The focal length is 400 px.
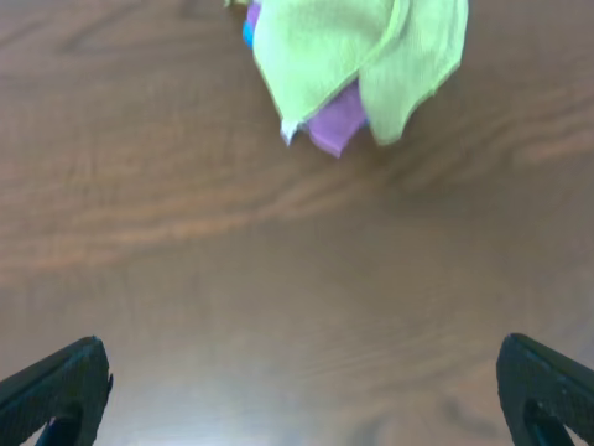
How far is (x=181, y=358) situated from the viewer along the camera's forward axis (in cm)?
34.2

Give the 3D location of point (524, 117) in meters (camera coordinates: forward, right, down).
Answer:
(0.383, 0.218, -0.102)

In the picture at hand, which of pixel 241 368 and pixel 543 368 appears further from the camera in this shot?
pixel 241 368

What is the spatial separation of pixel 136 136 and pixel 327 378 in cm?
29.2

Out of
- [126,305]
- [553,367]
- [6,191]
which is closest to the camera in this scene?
[553,367]

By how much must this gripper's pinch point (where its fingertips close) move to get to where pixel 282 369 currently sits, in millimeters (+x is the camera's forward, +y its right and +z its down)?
(241, -11, 88)

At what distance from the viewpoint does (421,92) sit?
0.335 metres

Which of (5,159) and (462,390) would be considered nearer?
(462,390)

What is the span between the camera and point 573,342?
0.328 metres

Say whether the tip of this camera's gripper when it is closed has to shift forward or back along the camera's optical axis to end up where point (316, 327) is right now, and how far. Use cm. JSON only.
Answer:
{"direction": "forward", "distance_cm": 24.8}

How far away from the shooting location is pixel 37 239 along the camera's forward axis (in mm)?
377

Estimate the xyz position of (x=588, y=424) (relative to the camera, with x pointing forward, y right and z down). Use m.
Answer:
(0.065, 0.047, 0.033)

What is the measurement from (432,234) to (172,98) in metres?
0.289

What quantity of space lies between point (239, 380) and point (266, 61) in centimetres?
28.0

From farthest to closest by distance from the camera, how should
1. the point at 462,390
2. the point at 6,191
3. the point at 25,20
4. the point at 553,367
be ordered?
the point at 25,20 > the point at 6,191 > the point at 462,390 > the point at 553,367

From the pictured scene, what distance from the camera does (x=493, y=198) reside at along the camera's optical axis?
36.4cm

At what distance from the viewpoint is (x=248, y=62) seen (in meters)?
0.416

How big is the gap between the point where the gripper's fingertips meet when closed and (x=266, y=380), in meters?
0.259

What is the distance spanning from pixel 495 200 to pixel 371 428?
0.737ft

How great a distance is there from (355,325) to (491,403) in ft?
0.402

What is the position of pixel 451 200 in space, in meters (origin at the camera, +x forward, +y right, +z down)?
(0.366, 0.141, -0.021)

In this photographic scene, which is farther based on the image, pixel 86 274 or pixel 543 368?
pixel 86 274

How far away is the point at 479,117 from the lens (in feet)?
1.266

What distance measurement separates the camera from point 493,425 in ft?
1.035

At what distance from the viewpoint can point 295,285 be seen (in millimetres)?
354

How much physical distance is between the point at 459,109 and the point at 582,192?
133mm

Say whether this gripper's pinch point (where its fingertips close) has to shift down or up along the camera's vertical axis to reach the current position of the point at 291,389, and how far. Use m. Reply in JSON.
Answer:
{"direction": "down", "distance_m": 0.103}
